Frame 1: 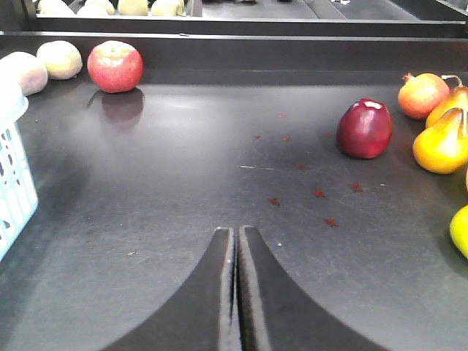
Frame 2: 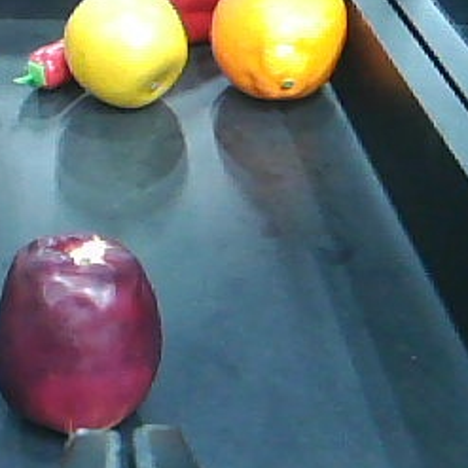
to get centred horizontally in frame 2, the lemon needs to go right.
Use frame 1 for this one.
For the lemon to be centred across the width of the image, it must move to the left.
